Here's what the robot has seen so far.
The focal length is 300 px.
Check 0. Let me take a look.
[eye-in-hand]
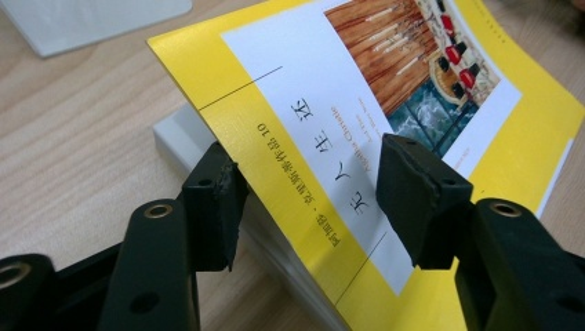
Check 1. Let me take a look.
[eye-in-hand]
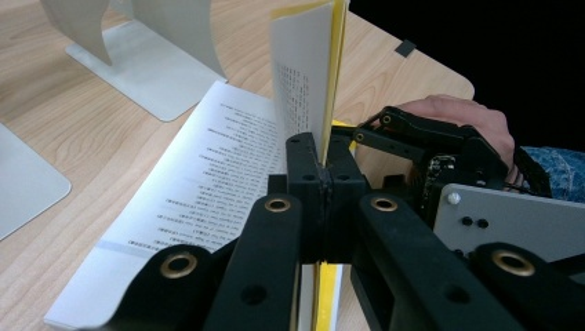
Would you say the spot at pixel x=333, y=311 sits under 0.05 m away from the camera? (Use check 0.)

nope

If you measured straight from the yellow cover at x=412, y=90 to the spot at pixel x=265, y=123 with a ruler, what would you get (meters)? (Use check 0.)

About 0.088 m.

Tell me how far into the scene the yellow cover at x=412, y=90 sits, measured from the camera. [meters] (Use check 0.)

Approximately 0.154 m.

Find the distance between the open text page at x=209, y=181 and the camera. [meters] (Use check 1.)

Its depth is about 0.247 m.

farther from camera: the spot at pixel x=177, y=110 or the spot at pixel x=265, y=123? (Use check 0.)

The spot at pixel x=177, y=110 is further.

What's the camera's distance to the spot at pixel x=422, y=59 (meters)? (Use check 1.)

I'd say 0.434 m.

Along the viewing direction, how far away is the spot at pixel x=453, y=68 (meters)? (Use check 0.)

0.175 m.

